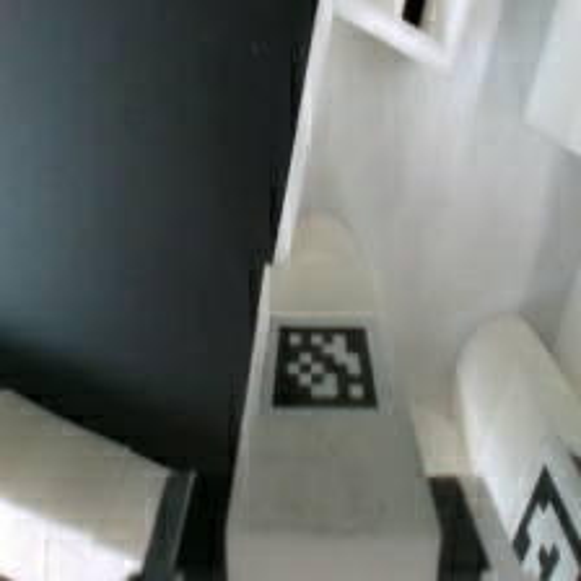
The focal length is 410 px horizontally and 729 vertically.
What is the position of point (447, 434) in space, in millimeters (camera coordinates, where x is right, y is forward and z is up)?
(50, 135, -27)

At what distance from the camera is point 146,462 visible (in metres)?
0.167

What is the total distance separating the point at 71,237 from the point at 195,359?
0.167 ft

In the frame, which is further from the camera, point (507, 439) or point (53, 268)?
point (53, 268)

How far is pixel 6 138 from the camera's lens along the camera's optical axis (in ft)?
0.469

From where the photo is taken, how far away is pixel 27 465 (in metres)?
0.157

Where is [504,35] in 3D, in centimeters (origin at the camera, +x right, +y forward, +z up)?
(6.4, 12.6, 4.3)

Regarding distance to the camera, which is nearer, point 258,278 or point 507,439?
point 507,439

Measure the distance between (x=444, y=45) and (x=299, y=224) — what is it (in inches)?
2.10

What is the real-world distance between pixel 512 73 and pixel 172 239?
0.383 feet

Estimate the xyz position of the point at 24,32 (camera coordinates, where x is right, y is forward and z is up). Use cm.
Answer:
(-8.9, 13.5, 4.7)

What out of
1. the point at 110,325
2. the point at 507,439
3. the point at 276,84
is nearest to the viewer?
the point at 507,439

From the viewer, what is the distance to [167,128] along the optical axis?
5.48 inches

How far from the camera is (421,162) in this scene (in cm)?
13.5

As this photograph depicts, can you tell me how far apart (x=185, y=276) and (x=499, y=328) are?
111 millimetres

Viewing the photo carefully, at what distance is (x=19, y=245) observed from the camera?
15.1cm

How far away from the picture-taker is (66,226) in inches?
5.86

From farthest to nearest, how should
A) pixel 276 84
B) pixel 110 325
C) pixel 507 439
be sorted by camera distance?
pixel 110 325 > pixel 276 84 > pixel 507 439

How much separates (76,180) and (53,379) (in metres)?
0.049

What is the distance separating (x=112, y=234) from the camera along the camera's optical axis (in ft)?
0.487

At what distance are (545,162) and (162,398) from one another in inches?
5.69

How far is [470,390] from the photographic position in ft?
0.424

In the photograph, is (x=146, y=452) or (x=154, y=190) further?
(x=146, y=452)
